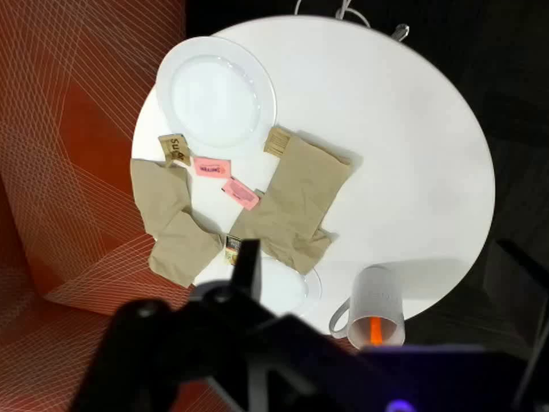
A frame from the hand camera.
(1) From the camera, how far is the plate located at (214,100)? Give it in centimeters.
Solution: 63.0 centimeters
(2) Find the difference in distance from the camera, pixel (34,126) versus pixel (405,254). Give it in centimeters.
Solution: 33.8 centimeters
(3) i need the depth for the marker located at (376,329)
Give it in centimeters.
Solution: 67.7 centimeters
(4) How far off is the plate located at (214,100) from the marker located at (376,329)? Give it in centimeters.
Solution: 44.3 centimeters
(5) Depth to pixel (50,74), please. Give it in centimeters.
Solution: 95.8 centimeters
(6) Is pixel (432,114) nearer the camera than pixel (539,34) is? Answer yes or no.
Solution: yes
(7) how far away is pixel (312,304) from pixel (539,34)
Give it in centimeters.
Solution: 96.8 centimeters
